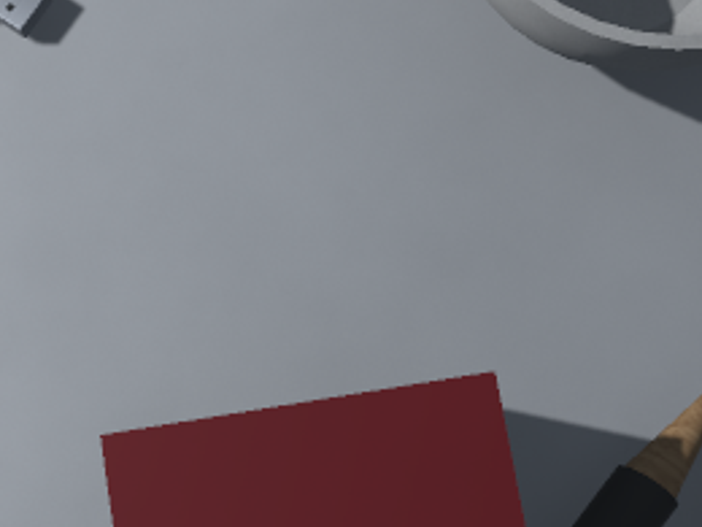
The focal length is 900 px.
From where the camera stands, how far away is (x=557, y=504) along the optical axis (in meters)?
0.213

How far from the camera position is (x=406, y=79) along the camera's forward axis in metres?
0.238

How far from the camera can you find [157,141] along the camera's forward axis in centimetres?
22.8

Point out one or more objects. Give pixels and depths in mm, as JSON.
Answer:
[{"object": "block", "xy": [311, 487], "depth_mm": 168}]

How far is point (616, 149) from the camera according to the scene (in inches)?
9.34

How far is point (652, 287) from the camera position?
22.9cm
